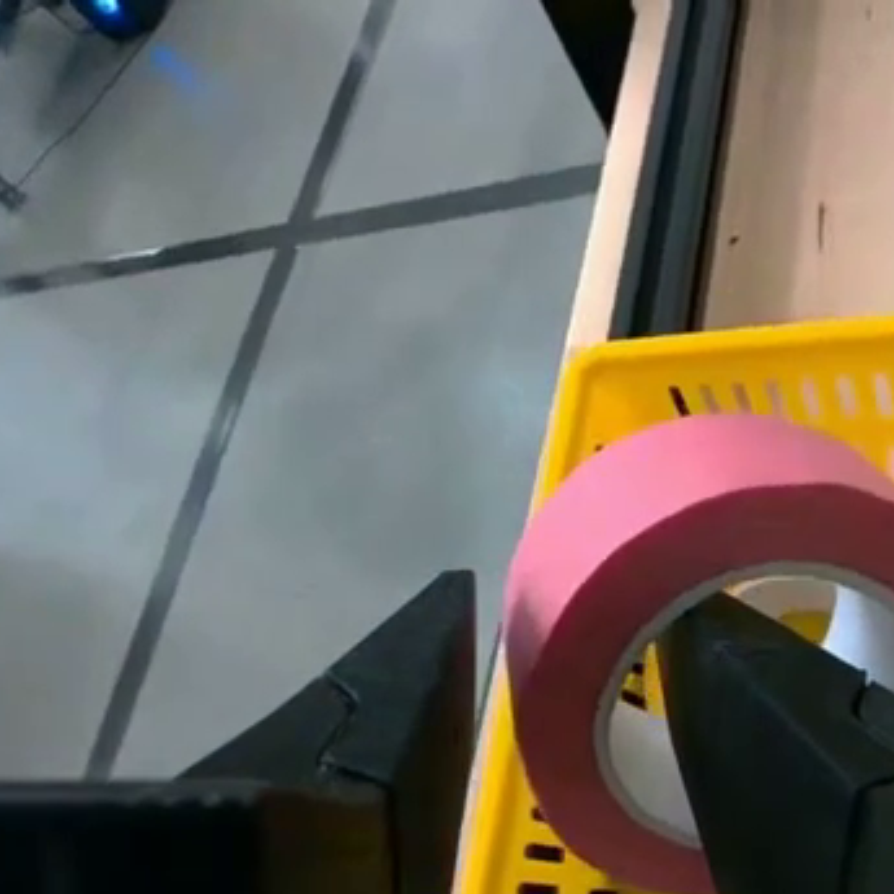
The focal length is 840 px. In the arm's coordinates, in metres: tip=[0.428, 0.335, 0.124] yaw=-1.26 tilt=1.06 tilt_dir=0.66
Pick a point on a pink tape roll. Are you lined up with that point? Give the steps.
Pink tape roll: pixel (568, 610)
Spot straight below the gripper: (586, 620)
Offset right in the image ≈ 0.005 m (measured in the arm's xy plane; from this camera angle, the point appears left of the landing spot)
Offset up in the image ≈ -0.006 m
Image right, in the arm's axes = (cos(yaw), sin(yaw)) = (cos(-1.26), sin(-1.26)) = (0.306, -0.952)
Image up, in the arm's axes = (-sin(yaw), cos(yaw)) = (0.952, 0.306)
Move = offset right * image right + offset up * image up = 0.005 * (0.306, -0.952) + (-0.006) * (0.952, 0.306) = (-0.004, -0.007) m
New position = tip + move = (0.428, 0.335) + (-0.004, -0.007) = (0.424, 0.328) m
Length of the move = sqrt((-0.004)^2 + (-0.007)^2) = 0.008 m
Lined up (within 0.02 m)? 0.008 < 0.02, so yes
